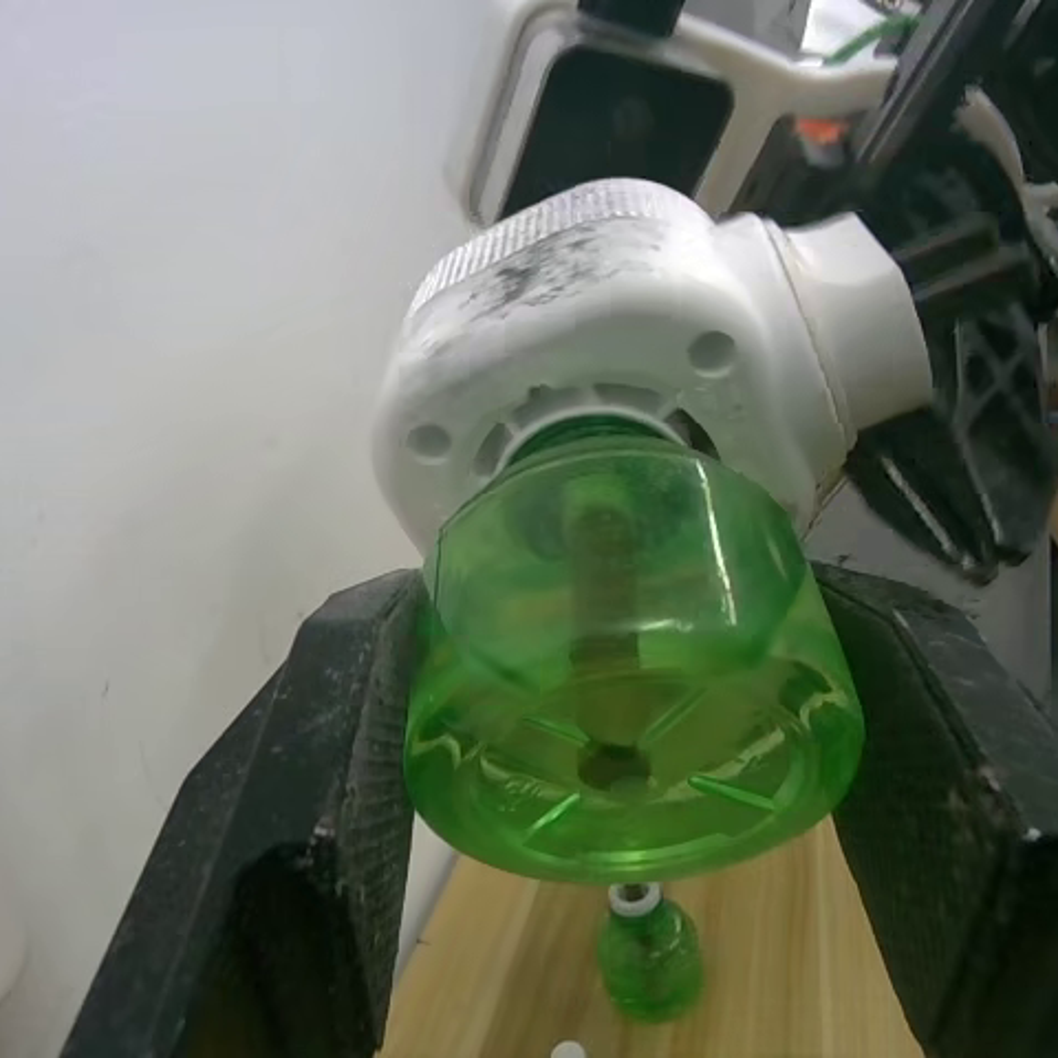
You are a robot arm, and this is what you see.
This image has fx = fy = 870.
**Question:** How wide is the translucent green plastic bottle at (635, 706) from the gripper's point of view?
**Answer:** 3.8 cm

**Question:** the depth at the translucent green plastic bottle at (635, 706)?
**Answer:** 7.5 cm

